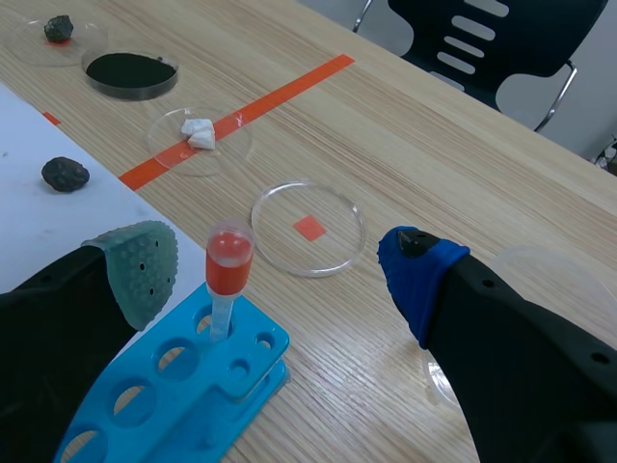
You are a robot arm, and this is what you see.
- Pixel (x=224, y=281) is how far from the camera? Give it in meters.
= 0.105
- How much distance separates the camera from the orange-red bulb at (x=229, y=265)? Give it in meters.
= 0.098
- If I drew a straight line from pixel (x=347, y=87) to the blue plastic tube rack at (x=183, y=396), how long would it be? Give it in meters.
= 0.379
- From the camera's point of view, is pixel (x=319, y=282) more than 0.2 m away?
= Yes.
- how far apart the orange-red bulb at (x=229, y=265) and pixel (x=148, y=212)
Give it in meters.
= 0.214
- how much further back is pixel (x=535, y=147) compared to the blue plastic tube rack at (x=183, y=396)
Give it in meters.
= 0.287
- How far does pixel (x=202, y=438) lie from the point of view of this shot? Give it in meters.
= 0.193
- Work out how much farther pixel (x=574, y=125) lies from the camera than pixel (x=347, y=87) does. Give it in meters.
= 1.005
